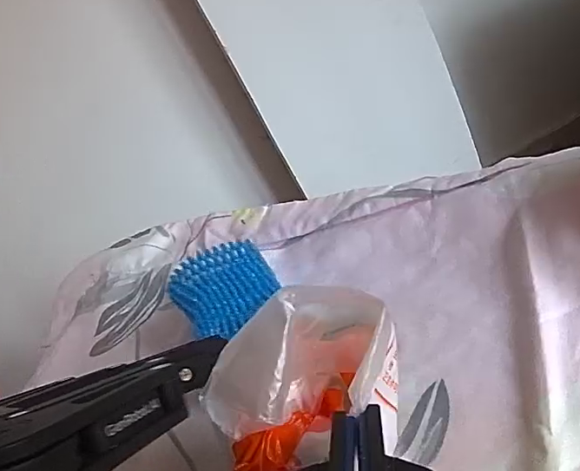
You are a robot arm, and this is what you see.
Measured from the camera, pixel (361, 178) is 78 centimetres away.
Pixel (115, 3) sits 70 centimetres from the camera.
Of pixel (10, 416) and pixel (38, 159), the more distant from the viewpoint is pixel (38, 159).
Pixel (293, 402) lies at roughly 14 centimetres from the camera.
